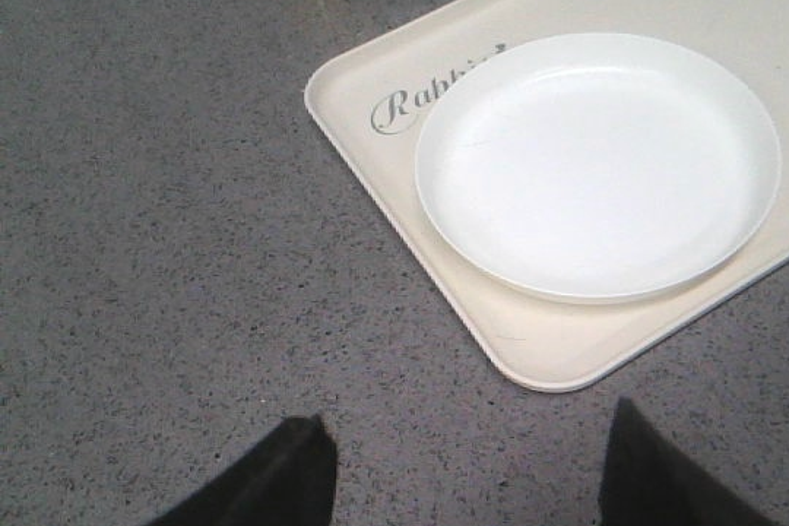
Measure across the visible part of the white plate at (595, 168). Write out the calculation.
Real size ≈ 18.1 cm
Edges: (417, 168), (779, 168)
Size in pixels = 779 - 417 = 362 px
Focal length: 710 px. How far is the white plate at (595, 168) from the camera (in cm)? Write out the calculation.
Distance from the camera = focal length * real size / size in pixels = 710 * 18.1 / 362 = 35.5 cm
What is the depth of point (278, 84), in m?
0.46
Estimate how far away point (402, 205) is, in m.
0.39
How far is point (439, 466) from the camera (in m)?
0.31
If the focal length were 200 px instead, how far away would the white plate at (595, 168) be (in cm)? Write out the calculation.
Distance from the camera = focal length * real size / size in pixels = 200 * 18.1 / 362 = 10.0 cm
